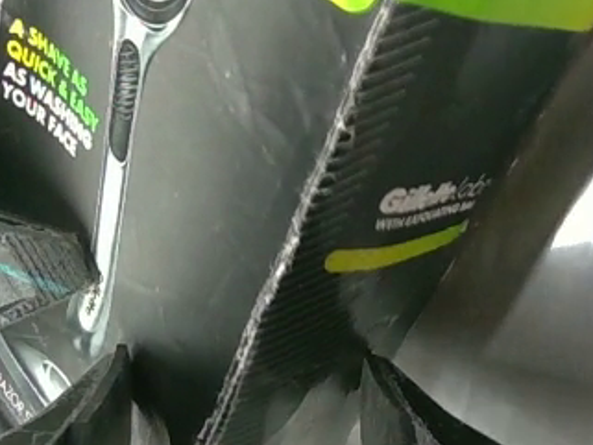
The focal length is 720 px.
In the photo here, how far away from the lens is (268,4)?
0.101 meters

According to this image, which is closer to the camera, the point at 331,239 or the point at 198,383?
the point at 331,239

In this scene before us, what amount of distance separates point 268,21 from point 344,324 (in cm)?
5.1

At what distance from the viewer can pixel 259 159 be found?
0.108m

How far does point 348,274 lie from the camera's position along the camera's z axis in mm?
114

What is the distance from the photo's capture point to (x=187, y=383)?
0.130m

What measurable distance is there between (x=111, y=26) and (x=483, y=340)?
93mm

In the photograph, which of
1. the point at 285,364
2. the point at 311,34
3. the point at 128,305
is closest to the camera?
the point at 311,34

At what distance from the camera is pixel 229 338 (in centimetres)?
11.9

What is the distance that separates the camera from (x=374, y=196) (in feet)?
0.345

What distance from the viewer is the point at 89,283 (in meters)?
0.154

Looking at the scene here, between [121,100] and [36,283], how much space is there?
0.048 metres

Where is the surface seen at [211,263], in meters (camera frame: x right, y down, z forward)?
(-0.014, 0.007, 0.120)

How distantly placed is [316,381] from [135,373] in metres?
0.039

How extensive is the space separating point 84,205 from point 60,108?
2.1 cm

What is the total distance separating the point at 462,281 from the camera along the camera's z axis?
0.148 metres

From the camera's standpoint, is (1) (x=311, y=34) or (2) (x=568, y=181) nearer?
(1) (x=311, y=34)

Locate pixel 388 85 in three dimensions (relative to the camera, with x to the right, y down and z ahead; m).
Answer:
(0.012, -0.017, 0.094)

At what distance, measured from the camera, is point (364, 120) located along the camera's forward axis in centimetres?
9.6

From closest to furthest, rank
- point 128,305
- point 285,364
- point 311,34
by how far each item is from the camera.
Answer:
1. point 311,34
2. point 285,364
3. point 128,305

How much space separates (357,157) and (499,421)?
75mm

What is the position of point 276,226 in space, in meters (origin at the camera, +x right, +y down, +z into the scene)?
(-0.003, 0.001, 0.107)

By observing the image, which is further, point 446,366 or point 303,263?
point 446,366
